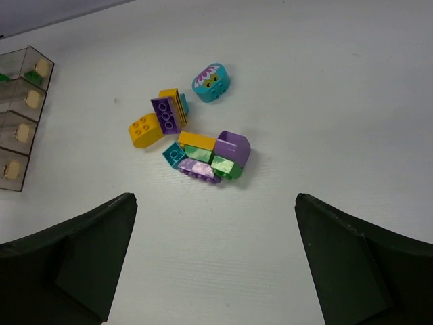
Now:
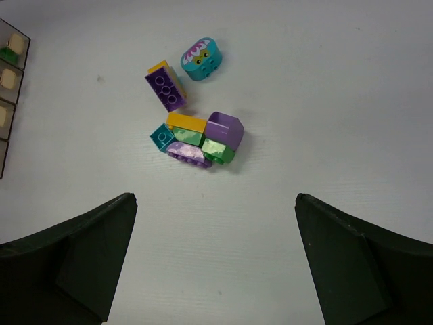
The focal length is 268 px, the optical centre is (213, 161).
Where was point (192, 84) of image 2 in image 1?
[202, 106]
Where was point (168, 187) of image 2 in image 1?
[179, 202]
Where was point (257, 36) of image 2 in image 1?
[263, 62]
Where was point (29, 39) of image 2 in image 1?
[53, 63]
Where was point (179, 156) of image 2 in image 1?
[190, 172]
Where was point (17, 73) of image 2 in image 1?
[40, 94]
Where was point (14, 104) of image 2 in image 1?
[36, 122]
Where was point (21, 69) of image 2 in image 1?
[45, 90]
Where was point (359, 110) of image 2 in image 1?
[360, 129]
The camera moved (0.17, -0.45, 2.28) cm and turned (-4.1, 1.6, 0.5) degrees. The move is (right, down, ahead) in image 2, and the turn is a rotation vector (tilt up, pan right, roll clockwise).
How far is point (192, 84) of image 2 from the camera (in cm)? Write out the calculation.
Match in image 1: (202, 106)
Lens distortion: small
Without the rotation = (202, 106) rotated by (4.1, -1.6, -0.5) degrees = (194, 86)
Disparity in x = 194 − 192 = 2 px, too small to triangulate
Depth ≈ 43.1 cm
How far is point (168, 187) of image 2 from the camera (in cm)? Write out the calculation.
Match in image 1: (179, 202)
Lens distortion: small
Without the rotation = (179, 202) rotated by (4.1, -1.6, -0.5) degrees = (172, 183)
Disparity in x = 172 − 168 = 4 px, too small to triangulate
Depth ≈ 40.5 cm
